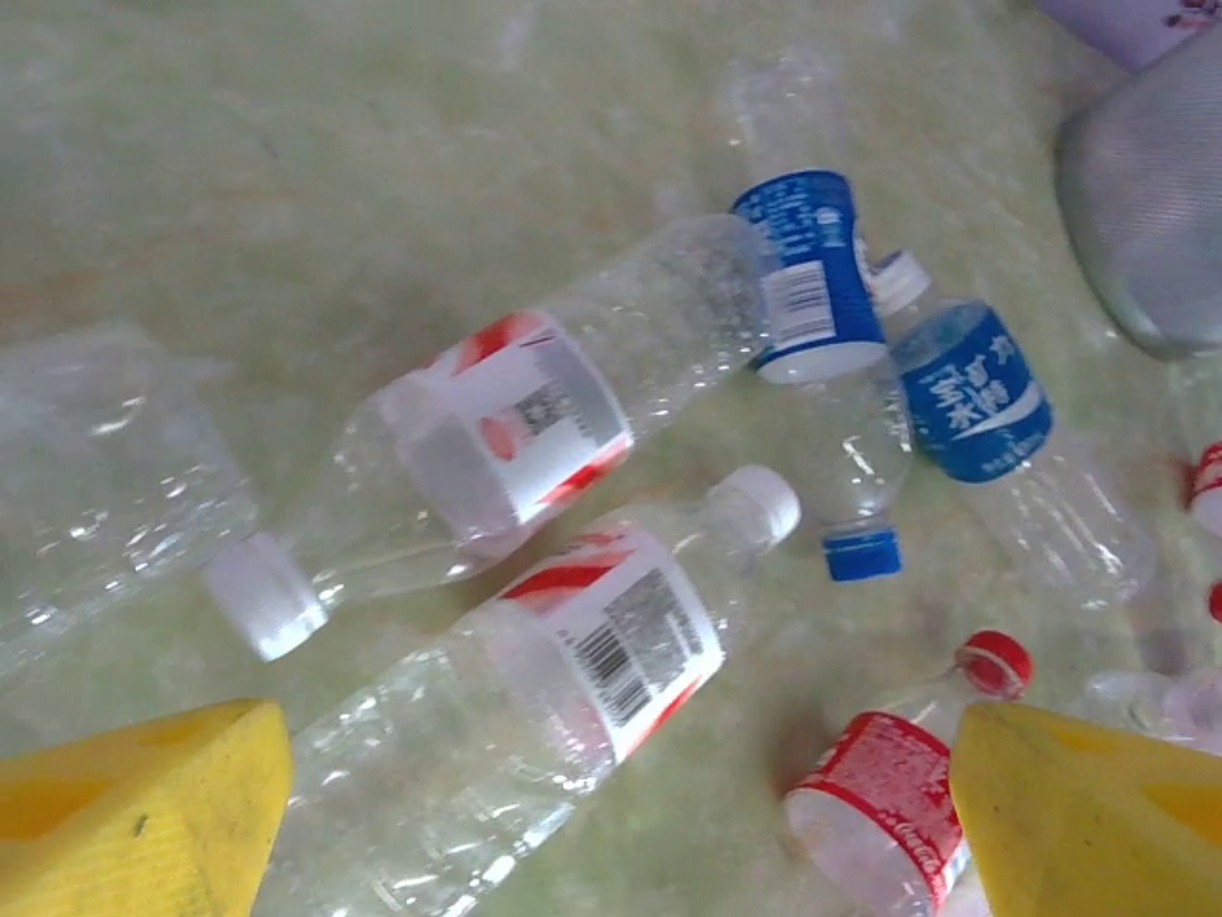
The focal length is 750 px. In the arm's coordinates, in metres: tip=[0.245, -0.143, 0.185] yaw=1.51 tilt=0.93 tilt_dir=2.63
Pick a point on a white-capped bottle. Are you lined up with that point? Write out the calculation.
White-capped bottle: at (447, 768)
Spot straight below the gripper: (348, 683)
Error right in the picture: about 0.018 m
Error up in the picture: about -0.021 m
Picture right, in the arm's axes = (cos(yaw), sin(yaw)) = (cos(1.51), sin(1.51)) = (0.061, 0.998)
Picture up, in the arm's axes = (-sin(yaw), cos(yaw)) = (-0.998, 0.061)
Move = error right * picture right + error up * picture up = 0.018 * (0.061, 0.998) + (-0.021) * (-0.998, 0.061) = (0.022, 0.017) m
Target = tip + move = (0.245, -0.143) + (0.022, 0.017) = (0.267, -0.126) m
Distance to move = sqrt(0.022^2 + 0.017^2) = 0.028 m
Lined up (within 0.02 m)? 0.028 >= 0.02, so no
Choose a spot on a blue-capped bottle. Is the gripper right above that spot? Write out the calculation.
Blue-capped bottle: at (850, 449)
Spot straight below the gripper: (348, 683)
Error right in the picture: about 0.180 m
Error up in the picture: about 0.095 m
Picture right, in the arm's axes = (cos(yaw), sin(yaw)) = (cos(1.51), sin(1.51)) = (0.061, 0.998)
Picture up, in the arm's axes = (-sin(yaw), cos(yaw)) = (-0.998, 0.061)
Move = error right * picture right + error up * picture up = 0.180 * (0.061, 0.998) + 0.095 * (-0.998, 0.061) = (-0.084, 0.185) m
Target = tip + move = (0.245, -0.143) + (-0.084, 0.185) = (0.161, 0.042) m
Distance to move = sqrt((-0.084)^2 + 0.185^2) = 0.203 m
Lined up (within 0.02 m)? 0.203 >= 0.02, so no
